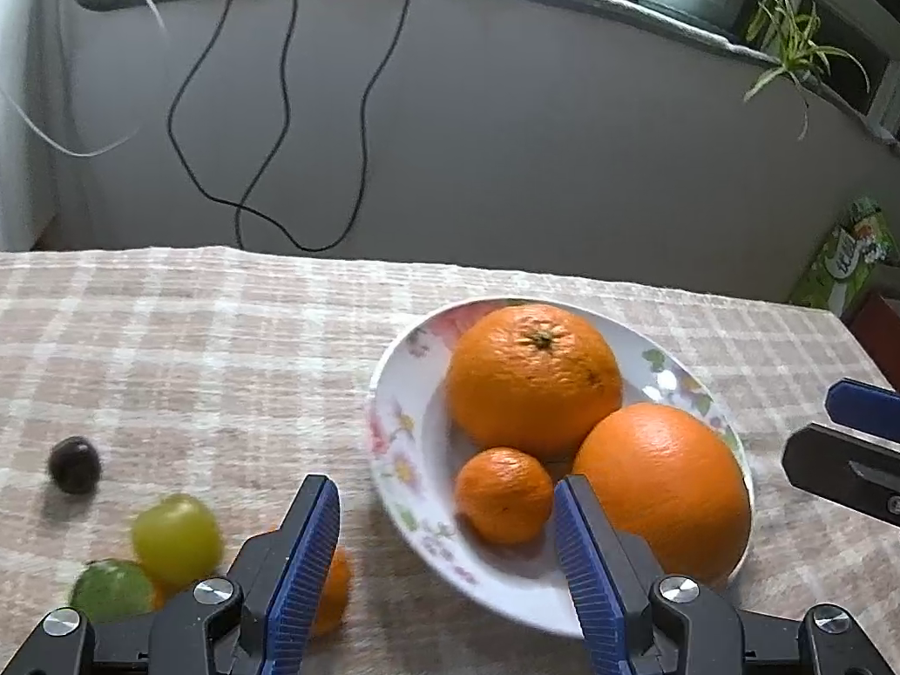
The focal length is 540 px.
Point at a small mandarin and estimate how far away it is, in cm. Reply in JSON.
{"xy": [503, 496], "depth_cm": 18.1}
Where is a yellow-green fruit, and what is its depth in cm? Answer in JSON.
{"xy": [176, 535], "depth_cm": 15.8}
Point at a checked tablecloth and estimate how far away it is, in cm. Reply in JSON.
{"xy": [109, 364], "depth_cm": 22.7}
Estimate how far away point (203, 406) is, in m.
0.225
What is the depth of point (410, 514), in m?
0.178
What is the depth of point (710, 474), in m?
0.155
